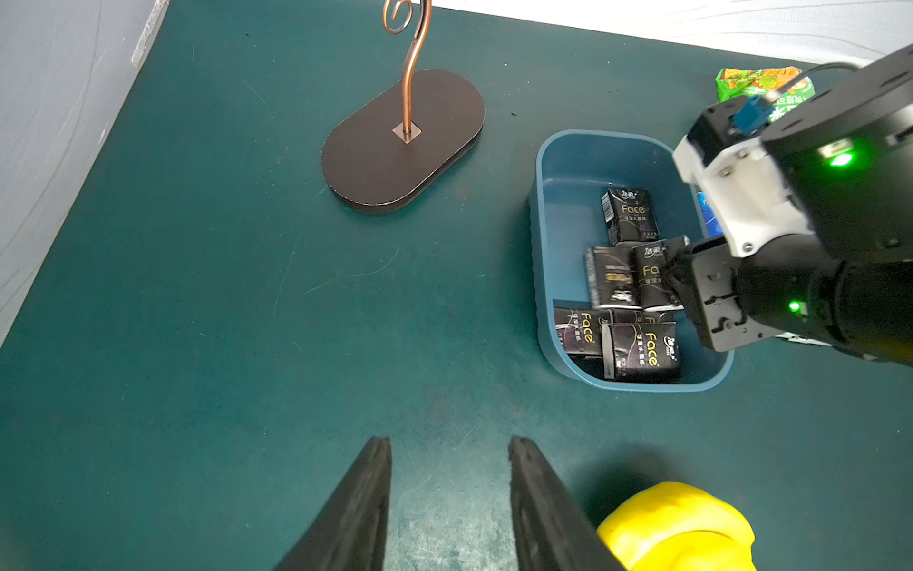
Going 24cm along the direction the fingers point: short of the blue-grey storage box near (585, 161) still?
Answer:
Yes
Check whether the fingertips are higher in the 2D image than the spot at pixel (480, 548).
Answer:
Yes.
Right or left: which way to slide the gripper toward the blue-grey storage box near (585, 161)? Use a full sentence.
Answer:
Relative to my fingers, the blue-grey storage box near (585, 161) is on my right.
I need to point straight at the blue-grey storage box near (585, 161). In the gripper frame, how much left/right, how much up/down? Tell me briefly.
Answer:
You'd move 15.0cm to the right and 3.5cm up.
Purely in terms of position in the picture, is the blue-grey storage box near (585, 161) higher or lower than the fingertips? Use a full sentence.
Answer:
The blue-grey storage box near (585, 161) is higher in the picture.
